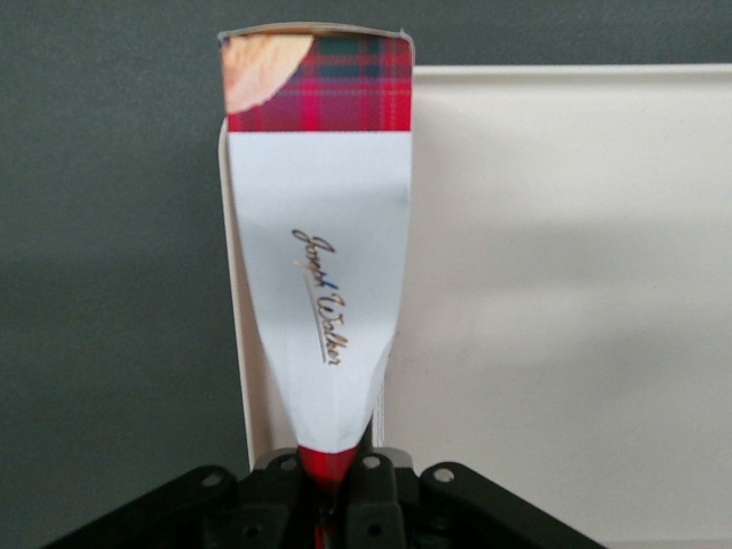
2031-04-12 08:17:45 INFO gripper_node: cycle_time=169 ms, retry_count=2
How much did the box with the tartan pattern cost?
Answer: Can't tell from the photo
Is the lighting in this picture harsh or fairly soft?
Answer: Fairly soft, with faint shadows
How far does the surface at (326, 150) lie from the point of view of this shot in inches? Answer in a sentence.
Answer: I'd estimate 3.8 inches.
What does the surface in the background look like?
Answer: Plain, dark grey-green
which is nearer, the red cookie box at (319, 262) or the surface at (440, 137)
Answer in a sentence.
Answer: The red cookie box at (319, 262) is nearer.
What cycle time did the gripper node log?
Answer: 169 ms
